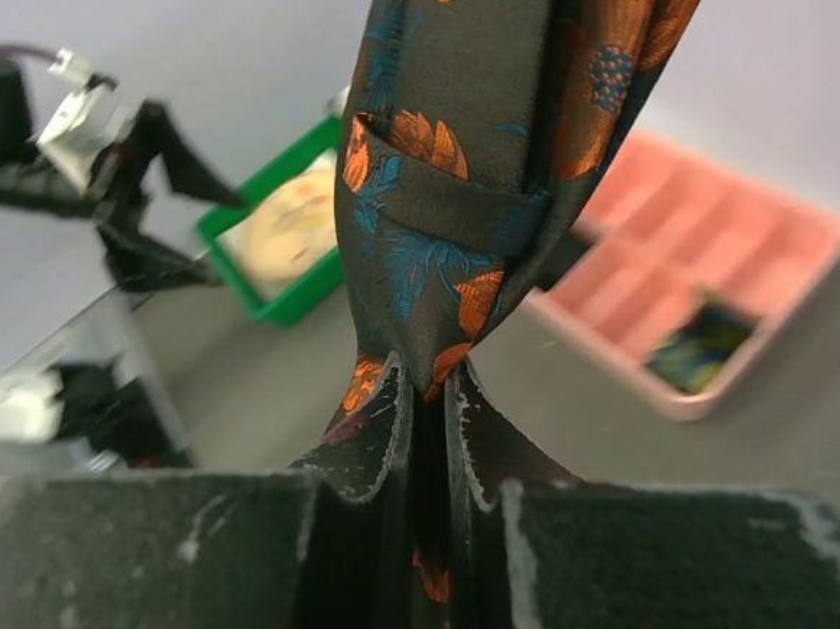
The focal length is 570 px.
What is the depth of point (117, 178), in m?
0.451
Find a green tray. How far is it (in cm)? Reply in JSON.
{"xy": [300, 297], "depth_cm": 72.9}
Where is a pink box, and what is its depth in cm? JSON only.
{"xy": [686, 230], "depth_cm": 63.4}
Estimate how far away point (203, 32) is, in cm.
79.0
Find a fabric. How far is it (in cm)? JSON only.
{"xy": [515, 51], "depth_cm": 9.5}
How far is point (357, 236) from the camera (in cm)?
12.0
